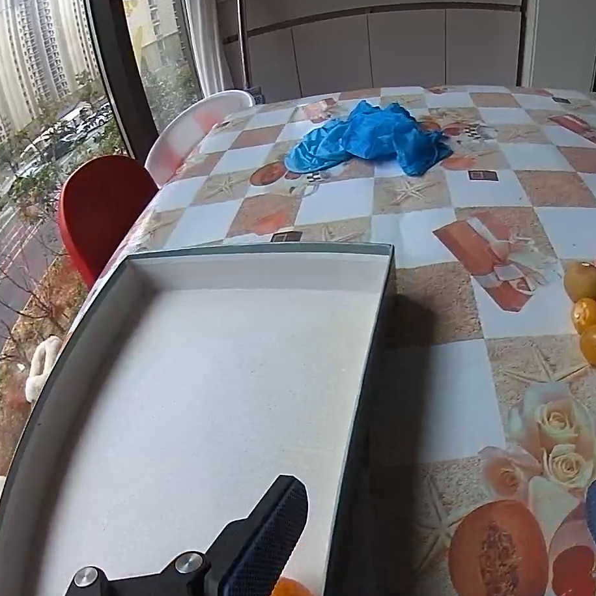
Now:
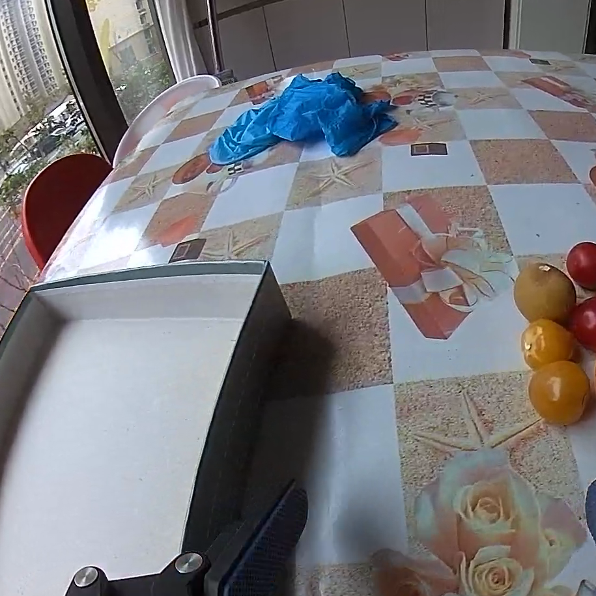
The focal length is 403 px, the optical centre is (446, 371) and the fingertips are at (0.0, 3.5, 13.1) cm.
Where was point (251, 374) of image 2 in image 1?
[384, 325]
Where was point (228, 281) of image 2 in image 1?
[353, 260]
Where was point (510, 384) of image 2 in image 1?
[565, 342]
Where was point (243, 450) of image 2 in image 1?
[376, 379]
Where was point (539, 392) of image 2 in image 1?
[587, 343]
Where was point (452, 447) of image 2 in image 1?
[530, 380]
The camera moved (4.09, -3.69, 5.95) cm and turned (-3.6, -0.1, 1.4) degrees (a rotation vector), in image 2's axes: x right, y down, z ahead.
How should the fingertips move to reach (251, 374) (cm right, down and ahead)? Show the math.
Match in image 1: (384, 325)
Lens distortion: too large to triangulate
Estimated depth ~ 13.7 cm
Right of the camera ~ -7.2 cm
Down from the camera ~ 0.1 cm
Offset = (right, down, depth) - fingertips = (-7.2, 0.1, 13.7) - (0.0, 3.5, 13.1) = (-7.2, -3.4, 0.6) cm
Between the fingers? no
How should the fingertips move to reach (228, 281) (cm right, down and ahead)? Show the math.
Match in image 1: (353, 260)
Lens distortion: too large to triangulate
Estimated depth ~ 15.5 cm
Right of the camera ~ -9.5 cm
Down from the camera ~ -3.9 cm
Offset = (right, down, depth) - fingertips = (-9.5, -3.9, 15.5) - (0.0, 3.5, 13.1) = (-9.5, -7.4, 2.4) cm
Between the fingers? no
